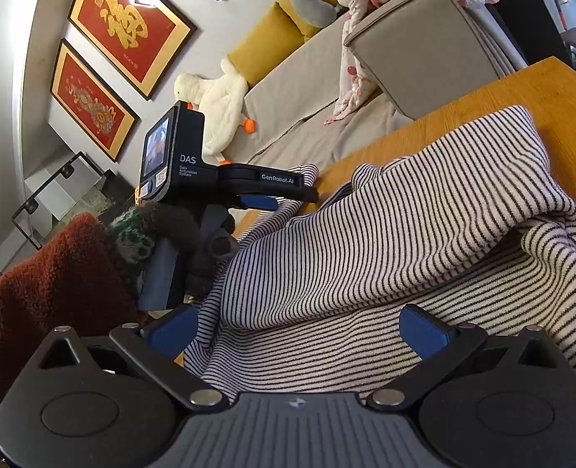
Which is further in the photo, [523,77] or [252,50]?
[252,50]

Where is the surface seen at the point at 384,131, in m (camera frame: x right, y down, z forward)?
(0.207, -0.222, 0.622)

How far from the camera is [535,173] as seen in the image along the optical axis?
11.5cm

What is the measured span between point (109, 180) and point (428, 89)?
9.521 feet

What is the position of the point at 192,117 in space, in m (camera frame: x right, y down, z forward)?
(-0.092, -0.112, 0.273)

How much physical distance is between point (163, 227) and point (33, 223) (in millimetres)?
3911

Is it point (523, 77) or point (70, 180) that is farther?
point (70, 180)

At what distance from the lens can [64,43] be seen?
1.642 meters

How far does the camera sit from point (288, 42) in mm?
1239

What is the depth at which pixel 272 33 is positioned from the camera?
4.071 ft

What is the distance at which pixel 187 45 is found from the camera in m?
1.508

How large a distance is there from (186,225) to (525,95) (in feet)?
1.104

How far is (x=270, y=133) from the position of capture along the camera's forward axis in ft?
4.754

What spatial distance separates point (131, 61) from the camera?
5.473 ft

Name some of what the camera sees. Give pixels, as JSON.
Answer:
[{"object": "rust-brown sleeve", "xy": [35, 293]}]

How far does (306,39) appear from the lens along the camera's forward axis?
1191 mm

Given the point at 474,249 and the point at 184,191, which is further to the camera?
the point at 184,191

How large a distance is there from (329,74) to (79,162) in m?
2.714
